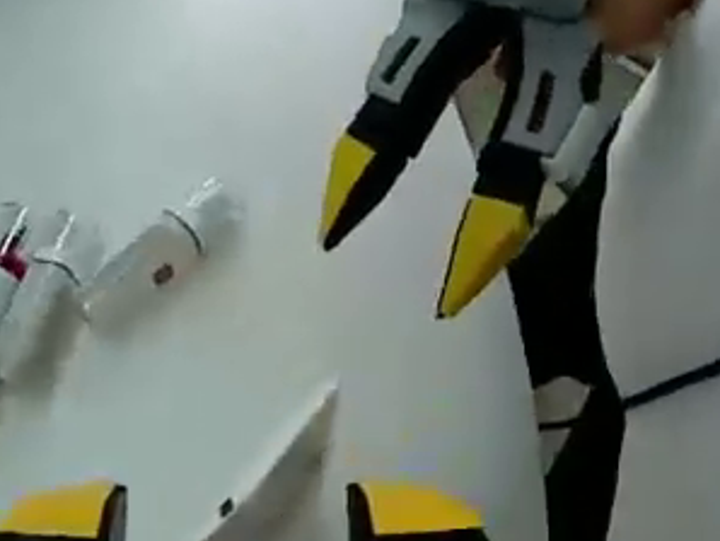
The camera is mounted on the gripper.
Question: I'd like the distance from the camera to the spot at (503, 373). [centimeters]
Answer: 28.4 centimeters

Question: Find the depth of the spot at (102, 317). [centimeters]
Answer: 26.5 centimeters

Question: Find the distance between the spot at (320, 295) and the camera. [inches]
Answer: 11.8 inches

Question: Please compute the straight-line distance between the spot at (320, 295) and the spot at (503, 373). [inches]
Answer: 4.6 inches

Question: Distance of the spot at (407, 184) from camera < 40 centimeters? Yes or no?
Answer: yes

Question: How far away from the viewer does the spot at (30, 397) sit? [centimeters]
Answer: 25.0 centimeters

